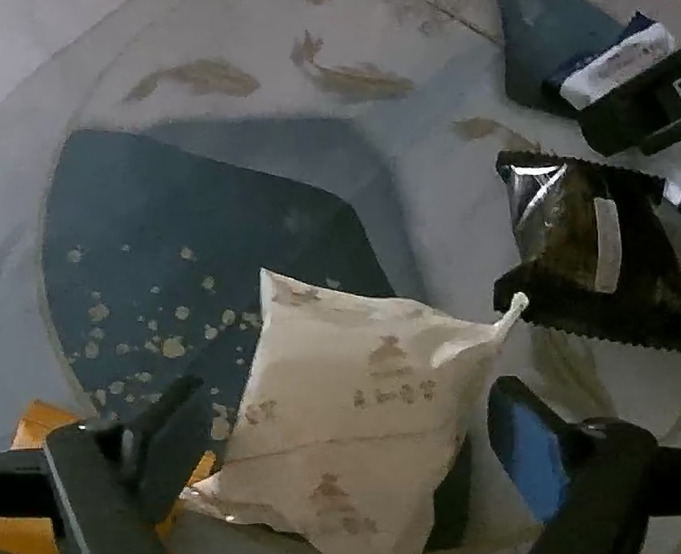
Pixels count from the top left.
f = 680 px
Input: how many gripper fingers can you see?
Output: there are two gripper fingers in view.
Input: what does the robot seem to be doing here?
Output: it looks like the gripper is reaching in to pick up a packet.
Input: i need the depth for the spot at column 592, row 248
No need to be exact.
Output: Roughly 6 inches.
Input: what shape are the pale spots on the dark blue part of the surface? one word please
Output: round
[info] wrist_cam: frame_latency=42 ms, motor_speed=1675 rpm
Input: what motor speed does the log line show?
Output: the log shows a motor speed of 1675 rpm.
Input: depth of the spot at pixel column 502, row 507
No need to be exact.
Output: Roughly 7 inches.
Input: What distance is the cream snack packet at column 358, row 422 from the camera at? No need to be exact.
Output: Roughly 6 inches.
